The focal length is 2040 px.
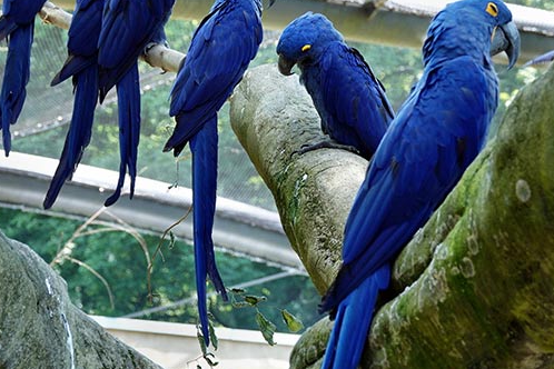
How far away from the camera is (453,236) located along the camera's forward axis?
2.48m

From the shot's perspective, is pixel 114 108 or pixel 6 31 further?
pixel 114 108

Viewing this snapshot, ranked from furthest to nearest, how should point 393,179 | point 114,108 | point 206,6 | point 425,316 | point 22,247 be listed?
point 114,108, point 206,6, point 22,247, point 393,179, point 425,316

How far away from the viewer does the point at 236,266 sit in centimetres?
1805

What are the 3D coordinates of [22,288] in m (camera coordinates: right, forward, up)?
(-0.47, 3.80, -0.19)

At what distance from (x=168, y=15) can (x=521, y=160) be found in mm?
3515

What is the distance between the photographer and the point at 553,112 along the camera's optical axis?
6.80 feet

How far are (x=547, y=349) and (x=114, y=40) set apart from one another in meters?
2.93

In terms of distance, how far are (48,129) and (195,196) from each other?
5.59 meters

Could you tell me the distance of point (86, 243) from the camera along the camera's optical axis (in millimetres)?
18033

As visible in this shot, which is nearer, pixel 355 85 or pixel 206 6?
pixel 355 85

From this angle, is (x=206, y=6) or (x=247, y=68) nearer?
(x=247, y=68)

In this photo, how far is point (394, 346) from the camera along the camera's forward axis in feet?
8.93

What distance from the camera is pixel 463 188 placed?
8.19 feet

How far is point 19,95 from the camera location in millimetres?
5250

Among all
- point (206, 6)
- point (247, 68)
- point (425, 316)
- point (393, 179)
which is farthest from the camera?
point (206, 6)

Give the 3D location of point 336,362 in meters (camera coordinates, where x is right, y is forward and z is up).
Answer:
(0.08, 2.80, -0.24)

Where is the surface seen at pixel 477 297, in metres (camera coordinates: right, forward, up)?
(0.24, 2.41, -0.13)

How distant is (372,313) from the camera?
2.88 m

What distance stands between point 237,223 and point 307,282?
7.56 m

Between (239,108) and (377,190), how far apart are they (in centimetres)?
245

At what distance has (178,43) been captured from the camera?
1098cm

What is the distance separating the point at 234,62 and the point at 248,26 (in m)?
0.16
